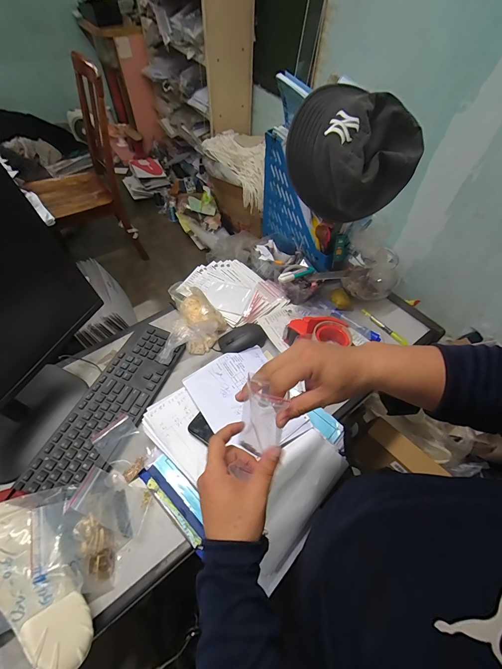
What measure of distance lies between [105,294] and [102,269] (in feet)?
0.763

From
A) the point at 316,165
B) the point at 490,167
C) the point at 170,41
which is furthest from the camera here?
the point at 170,41

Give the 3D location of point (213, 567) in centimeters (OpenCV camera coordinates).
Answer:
(-3.5, 21.7, 26.9)

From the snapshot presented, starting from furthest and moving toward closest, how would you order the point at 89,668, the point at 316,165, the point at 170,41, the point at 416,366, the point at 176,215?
1. the point at 176,215
2. the point at 170,41
3. the point at 89,668
4. the point at 316,165
5. the point at 416,366

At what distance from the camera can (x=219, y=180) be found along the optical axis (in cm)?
164.3

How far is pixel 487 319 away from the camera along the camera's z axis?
46.76 inches

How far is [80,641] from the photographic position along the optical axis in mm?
366

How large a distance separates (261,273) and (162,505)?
0.572 m

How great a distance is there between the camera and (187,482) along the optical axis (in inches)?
18.87

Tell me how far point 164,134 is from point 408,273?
196.2 cm

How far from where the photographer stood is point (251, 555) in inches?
10.93

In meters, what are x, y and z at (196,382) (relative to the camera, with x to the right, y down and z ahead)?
(-0.108, 0.095, 0.572)

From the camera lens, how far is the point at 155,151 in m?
2.264

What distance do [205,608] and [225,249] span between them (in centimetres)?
162.8

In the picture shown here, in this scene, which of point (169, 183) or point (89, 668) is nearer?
point (89, 668)

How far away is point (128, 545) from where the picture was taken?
45.4 centimetres

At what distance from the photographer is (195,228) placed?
1.870m

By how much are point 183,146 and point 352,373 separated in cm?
231.8

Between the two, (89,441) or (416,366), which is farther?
(89,441)

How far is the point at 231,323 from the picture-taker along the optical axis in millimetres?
697

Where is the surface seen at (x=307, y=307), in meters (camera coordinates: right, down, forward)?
(0.142, -0.067, 0.724)

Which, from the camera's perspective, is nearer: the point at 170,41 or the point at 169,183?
the point at 170,41

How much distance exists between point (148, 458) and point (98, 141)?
1637 millimetres
